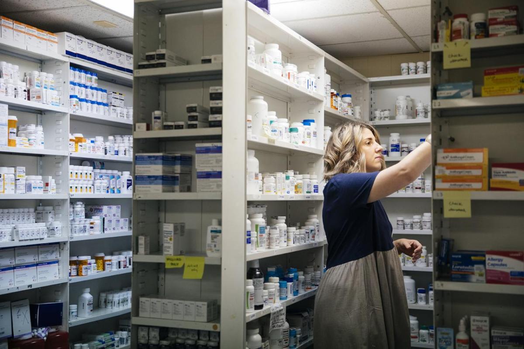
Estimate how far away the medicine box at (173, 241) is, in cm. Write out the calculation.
Endpoints: (173, 222), (173, 255)
Physical size ≈ 19.7 cm
Size in the image = 255 - 222 = 33 px
Focal length ≈ 530 px
Depth = focal length · physical size / size in the image = 530 · 19.7 / 33 = 316.4 cm
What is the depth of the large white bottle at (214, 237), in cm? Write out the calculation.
Endpoints: (214, 218), (213, 256)
Physical size ≈ 22.1 cm
Size in the image = √((214 - 213)² + (256 - 218)²) = 38 px
Depth = focal length · physical size / size in the image = 530 · 22.1 / 38 = 308.2 cm
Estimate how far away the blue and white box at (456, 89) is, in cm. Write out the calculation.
Endpoints: (435, 91), (473, 89)
Physical size ≈ 17.3 cm
Size in the image = √((473 - 435)² + (91 - 89)²) = 38 px
Depth = focal length · physical size / size in the image = 530 · 17.3 / 38 = 241.3 cm
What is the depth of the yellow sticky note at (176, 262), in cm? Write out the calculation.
Endpoints: (164, 262), (184, 261)
Physical size ≈ 11.7 cm
Size in the image = √((184 - 164)² + (262 - 261)²) = 20 px
Depth = focal length · physical size / size in the image = 530 · 11.7 / 20 = 310.1 cm
